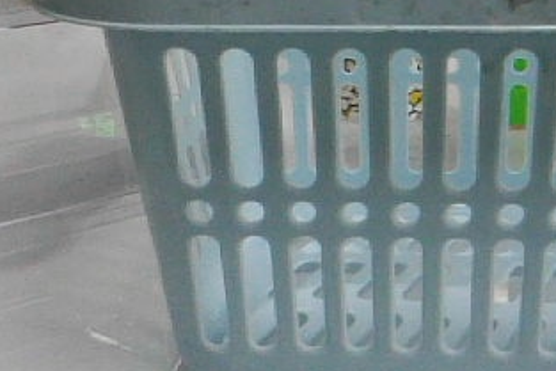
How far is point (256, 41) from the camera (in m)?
0.290
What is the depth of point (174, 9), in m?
0.266
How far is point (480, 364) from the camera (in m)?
0.348
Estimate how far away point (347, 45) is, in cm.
28.9
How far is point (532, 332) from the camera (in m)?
0.339
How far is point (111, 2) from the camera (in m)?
0.268
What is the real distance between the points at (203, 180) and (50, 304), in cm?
16.4
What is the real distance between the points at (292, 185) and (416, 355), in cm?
8.8
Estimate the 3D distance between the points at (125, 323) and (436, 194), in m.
0.187
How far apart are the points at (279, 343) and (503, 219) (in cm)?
10.4
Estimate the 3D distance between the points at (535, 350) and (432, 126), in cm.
10.4
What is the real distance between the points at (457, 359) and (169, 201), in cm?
12.7
